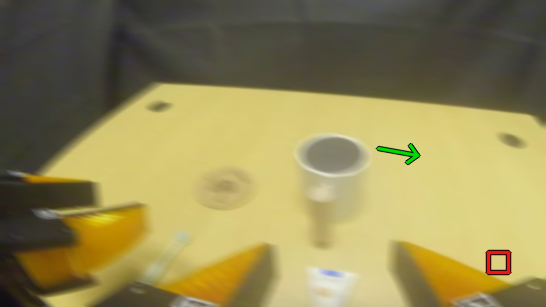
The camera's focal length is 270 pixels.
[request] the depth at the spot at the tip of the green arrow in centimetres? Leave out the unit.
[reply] 40.7
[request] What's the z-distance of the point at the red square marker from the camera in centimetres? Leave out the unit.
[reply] 20.6
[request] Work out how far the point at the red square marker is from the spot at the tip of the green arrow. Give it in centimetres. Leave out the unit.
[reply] 25.6
